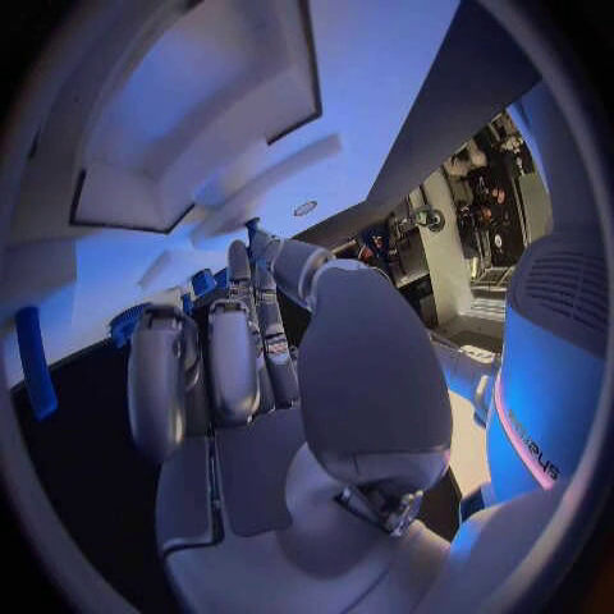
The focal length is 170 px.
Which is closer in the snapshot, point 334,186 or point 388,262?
point 334,186

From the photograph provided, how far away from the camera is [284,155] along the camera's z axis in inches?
2.98

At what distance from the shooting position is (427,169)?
0.599ft

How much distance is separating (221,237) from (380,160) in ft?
0.474

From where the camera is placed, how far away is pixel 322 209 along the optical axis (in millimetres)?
186

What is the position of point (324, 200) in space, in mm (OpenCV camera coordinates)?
(21, -85, 161)

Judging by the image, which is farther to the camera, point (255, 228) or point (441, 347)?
point (441, 347)

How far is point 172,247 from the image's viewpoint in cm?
9.8

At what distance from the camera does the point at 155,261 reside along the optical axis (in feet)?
0.319

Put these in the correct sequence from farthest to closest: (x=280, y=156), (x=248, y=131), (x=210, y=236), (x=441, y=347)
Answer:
1. (x=441, y=347)
2. (x=210, y=236)
3. (x=280, y=156)
4. (x=248, y=131)

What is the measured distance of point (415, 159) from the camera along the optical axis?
0.463 ft

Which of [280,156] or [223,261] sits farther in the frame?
[223,261]

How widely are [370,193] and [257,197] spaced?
0.184 meters

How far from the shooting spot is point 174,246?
9.8cm

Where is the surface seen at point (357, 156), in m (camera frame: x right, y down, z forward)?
(0.040, -0.087, 0.105)

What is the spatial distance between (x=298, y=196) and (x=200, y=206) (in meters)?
0.072

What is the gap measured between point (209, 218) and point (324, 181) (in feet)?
0.280

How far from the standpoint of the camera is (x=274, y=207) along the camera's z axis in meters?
0.121

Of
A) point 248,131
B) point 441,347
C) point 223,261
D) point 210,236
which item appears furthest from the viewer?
point 441,347

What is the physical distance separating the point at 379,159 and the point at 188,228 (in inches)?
6.06

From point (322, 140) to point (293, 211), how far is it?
73 millimetres

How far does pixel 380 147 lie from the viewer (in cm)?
10.2

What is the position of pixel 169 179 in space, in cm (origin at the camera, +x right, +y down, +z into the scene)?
(-3.9, -3.0, 3.7)
